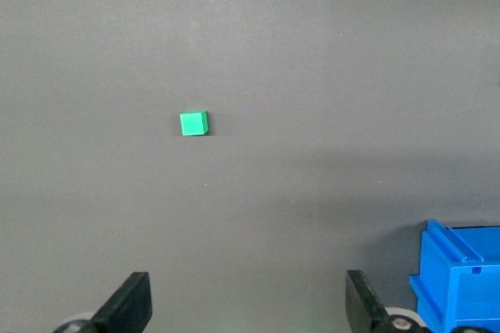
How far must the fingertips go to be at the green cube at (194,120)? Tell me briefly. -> Estimated at 41.3 centimeters.
